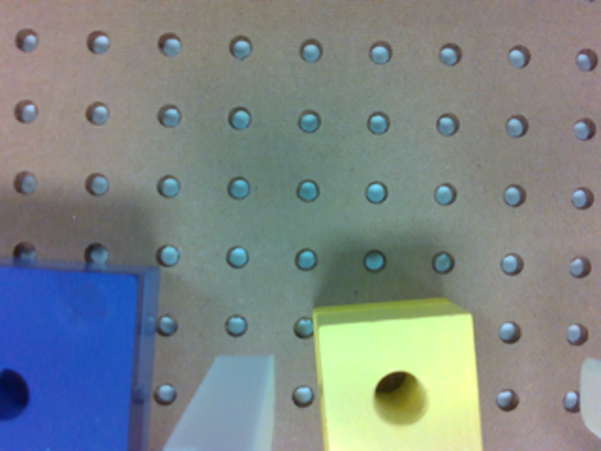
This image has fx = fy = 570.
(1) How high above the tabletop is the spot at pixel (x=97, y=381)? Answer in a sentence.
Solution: It's 3.0 centimetres up.
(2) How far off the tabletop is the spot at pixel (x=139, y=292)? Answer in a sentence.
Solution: Its height is 2.7 centimetres.
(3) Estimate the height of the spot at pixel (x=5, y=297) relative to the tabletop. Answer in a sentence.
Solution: Its height is 3.0 centimetres.
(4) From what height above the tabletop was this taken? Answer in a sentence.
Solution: It's 21.1 centimetres up.
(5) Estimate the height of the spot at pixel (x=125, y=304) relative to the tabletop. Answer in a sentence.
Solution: It's 3.0 centimetres up.
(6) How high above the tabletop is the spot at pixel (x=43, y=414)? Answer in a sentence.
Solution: It's 3.0 centimetres up.
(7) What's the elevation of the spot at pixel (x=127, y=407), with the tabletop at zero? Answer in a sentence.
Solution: Its height is 2.9 centimetres.
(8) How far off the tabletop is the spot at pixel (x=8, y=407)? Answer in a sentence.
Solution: It's 2.2 centimetres up.
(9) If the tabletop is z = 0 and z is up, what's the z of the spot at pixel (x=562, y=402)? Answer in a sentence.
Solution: It's 0.0 centimetres up.
